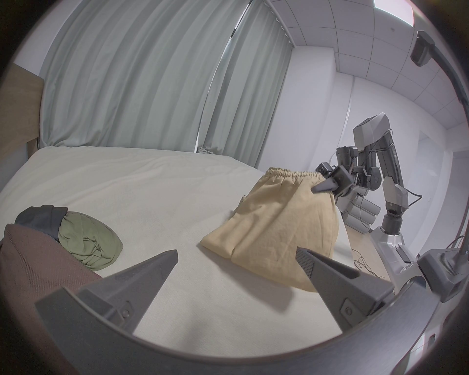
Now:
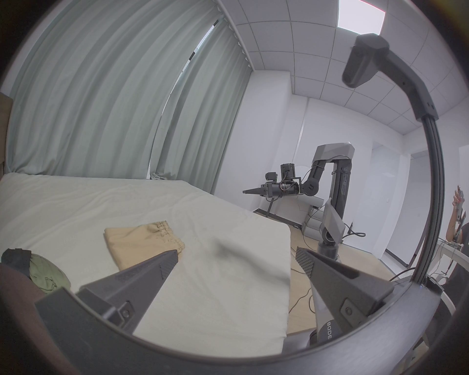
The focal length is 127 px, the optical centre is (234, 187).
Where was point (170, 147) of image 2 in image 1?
[218, 122]
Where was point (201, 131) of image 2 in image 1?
[247, 106]
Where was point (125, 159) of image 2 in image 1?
[174, 131]
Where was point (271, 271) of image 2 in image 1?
[336, 243]
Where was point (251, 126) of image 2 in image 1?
[297, 103]
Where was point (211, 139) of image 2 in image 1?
[256, 115]
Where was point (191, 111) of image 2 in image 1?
[237, 86]
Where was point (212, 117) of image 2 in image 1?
[258, 92]
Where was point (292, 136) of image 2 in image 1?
[338, 116]
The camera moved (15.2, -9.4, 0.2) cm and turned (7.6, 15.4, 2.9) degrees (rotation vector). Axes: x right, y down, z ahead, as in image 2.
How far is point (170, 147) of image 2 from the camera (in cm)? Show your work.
Same point in image 1: (218, 122)
Lens distortion: too large to triangulate
Depth by eye ≈ 132.2 cm
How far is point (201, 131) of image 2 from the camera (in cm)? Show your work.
Same point in image 1: (247, 106)
Lens distortion: too large to triangulate
Depth by eye ≈ 166.1 cm
